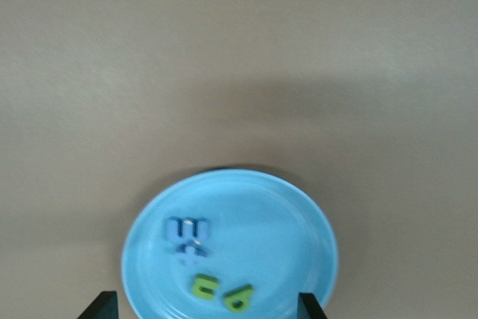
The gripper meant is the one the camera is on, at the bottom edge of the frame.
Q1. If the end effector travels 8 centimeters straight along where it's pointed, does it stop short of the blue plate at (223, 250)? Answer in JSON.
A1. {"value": true}

